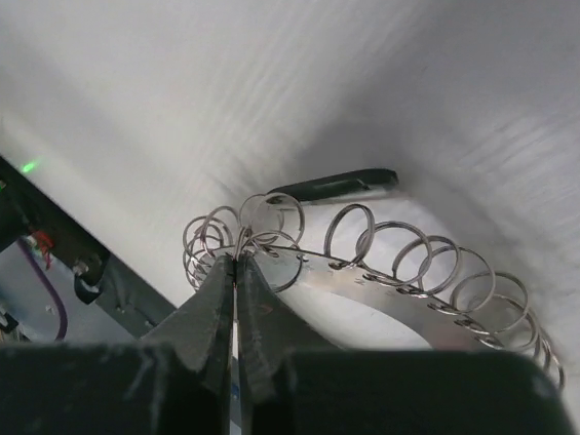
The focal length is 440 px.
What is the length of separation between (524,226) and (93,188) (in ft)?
0.765

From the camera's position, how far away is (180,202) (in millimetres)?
231

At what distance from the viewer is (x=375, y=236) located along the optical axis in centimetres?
17.8

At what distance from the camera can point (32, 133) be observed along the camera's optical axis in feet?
0.863

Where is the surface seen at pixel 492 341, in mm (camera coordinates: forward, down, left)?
(171, 45, -73)

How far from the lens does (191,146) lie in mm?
197

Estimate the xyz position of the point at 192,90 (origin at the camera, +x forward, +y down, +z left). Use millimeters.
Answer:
(175, -52, 41)

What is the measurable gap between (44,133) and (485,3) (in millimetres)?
246

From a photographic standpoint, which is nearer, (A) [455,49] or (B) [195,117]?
(A) [455,49]

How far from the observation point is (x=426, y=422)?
3.0 cm

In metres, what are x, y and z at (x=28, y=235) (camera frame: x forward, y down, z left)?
(0.356, 0.015, 0.228)

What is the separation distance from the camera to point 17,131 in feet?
0.889

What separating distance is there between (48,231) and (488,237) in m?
0.321

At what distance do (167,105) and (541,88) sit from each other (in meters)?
0.137

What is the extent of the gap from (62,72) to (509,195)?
0.205 metres

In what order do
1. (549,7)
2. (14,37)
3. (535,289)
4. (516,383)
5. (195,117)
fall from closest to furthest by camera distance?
1. (516,383)
2. (549,7)
3. (535,289)
4. (195,117)
5. (14,37)

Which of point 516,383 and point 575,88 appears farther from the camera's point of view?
point 575,88

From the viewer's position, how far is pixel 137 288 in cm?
34.0

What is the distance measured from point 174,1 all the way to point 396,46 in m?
0.081

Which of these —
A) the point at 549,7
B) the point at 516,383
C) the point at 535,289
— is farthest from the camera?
the point at 535,289

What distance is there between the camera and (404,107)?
5.51 inches

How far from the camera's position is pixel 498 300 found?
0.549ft

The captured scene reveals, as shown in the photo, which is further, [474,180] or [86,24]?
[86,24]
